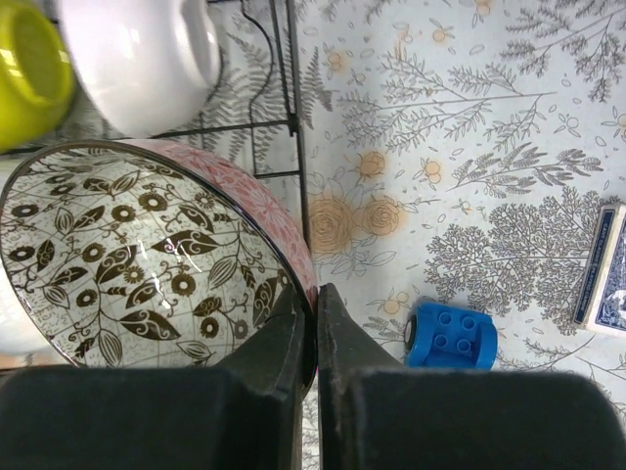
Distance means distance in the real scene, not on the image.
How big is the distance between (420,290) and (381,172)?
0.09m

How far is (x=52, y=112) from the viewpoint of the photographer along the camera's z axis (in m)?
0.28

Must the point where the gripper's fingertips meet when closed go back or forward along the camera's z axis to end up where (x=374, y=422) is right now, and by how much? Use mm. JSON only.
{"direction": "back", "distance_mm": 118}

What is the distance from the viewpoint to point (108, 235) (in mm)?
176

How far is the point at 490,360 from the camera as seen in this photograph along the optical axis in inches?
11.06

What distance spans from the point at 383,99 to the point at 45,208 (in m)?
0.24

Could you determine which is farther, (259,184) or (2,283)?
(2,283)

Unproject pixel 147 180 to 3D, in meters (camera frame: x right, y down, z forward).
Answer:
(-0.064, -0.021, 0.163)

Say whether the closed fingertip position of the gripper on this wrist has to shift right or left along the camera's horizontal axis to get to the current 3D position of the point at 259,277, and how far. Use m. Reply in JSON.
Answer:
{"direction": "left", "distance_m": 0.022}

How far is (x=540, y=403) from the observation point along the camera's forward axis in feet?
0.10

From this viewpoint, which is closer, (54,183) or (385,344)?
(54,183)

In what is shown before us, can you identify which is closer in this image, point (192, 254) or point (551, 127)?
point (192, 254)

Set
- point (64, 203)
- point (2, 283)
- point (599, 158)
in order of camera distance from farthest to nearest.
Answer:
point (599, 158) > point (2, 283) > point (64, 203)

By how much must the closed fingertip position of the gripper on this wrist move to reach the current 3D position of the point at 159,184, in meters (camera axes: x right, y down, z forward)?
(-0.060, -0.040, 0.017)

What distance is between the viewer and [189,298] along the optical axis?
191 mm

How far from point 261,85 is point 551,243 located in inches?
9.63

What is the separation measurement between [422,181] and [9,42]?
0.27 metres

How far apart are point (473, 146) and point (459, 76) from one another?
0.172ft

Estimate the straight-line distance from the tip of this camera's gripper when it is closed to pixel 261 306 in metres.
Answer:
0.04

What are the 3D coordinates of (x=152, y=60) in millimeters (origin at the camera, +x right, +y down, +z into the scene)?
(-85, -92, 222)

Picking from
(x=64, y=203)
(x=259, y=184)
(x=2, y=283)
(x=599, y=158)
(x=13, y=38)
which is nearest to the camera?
(x=259, y=184)

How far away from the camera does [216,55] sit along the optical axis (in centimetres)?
27.7

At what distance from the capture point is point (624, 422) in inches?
12.04

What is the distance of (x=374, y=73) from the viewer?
0.32 metres

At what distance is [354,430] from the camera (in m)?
0.03

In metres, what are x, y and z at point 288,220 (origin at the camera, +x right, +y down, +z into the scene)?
(-0.008, -0.004, 0.131)
